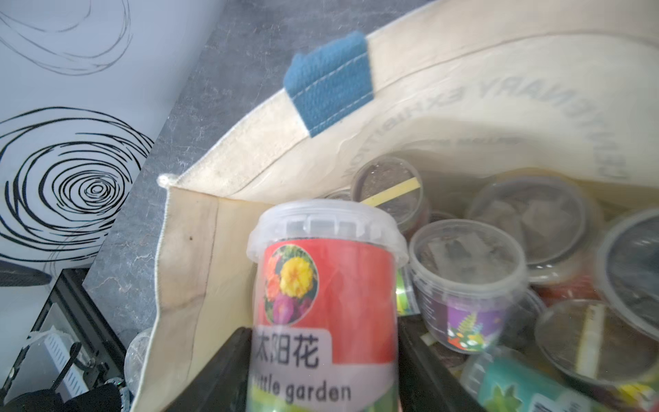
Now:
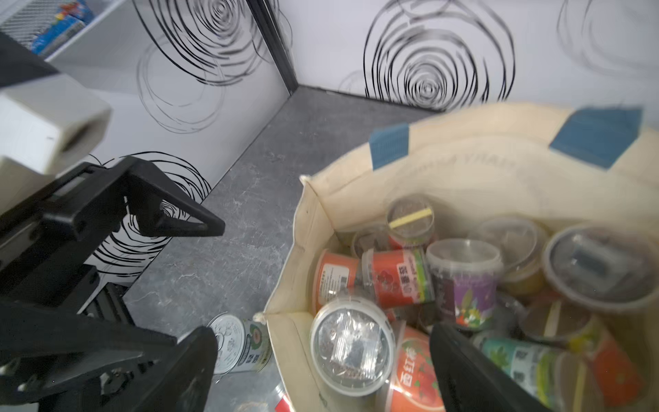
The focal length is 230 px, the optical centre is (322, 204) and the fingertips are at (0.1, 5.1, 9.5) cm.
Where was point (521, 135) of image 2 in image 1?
[611, 34]
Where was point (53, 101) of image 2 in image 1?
out of view
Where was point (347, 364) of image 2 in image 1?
out of view
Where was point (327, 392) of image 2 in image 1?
out of view
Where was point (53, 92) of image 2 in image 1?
out of view
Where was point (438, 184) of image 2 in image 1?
[431, 135]
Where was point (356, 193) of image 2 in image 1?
[291, 173]
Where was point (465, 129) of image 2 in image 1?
[485, 30]
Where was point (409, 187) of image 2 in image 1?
[384, 146]
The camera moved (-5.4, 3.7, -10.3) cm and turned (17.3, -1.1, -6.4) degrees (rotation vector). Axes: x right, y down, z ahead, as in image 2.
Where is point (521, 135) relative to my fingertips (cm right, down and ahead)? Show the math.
Match in image 1: (611, 34)
Lens distortion: small
Without the rotation = (611, 34) rotated by (-17.3, 1.1, 6.4) degrees = (594, 149)
Disparity in x = 594 - 521 = 73 px
Pixels from centre = 594 - 322 = 272 px
Depth = (focal length * move right - pixels from centre * move ahead) / disparity = (230 * (-5.4) - 272 * (-10.3)) / 73 = (-1242 - (-2801.6)) / 73 = 1559.6 / 73 = 21.4 cm
Right of the camera ~ 18.5 cm
Down from the camera ~ -6.0 cm
Offset = (right, down, depth) - fingertips = (18.5, -6.0, 21.4) - (0.1, 5.1, 9.5) = (18.4, -11.1, 11.9) cm
Between the fingers? no
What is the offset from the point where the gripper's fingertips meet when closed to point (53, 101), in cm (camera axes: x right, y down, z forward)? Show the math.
Match in image 1: out of view, so can't triangulate
Depth ~ 9.4 cm
Right of the camera ~ -11.0 cm
Down from the camera ~ -3.9 cm
Offset = (right, down, depth) - fingertips = (-11.0, -3.9, 9.4) - (0.1, 5.1, 9.5) = (-11.1, -9.0, -0.1) cm
Between the fingers? no
